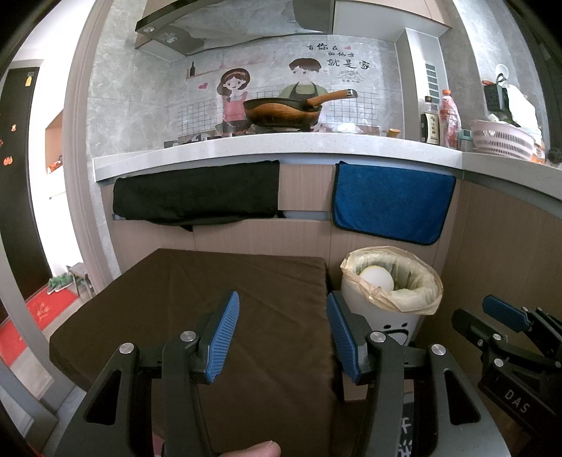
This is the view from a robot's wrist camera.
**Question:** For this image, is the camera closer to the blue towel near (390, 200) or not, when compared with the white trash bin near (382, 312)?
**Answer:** no

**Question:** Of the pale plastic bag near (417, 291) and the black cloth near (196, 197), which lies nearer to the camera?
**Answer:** the pale plastic bag

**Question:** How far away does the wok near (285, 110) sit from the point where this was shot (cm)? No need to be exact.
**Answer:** 64 cm

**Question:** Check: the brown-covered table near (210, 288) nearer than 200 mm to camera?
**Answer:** no

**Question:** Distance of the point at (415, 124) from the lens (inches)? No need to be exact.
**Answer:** 30 in

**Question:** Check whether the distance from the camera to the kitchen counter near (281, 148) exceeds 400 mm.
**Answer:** yes

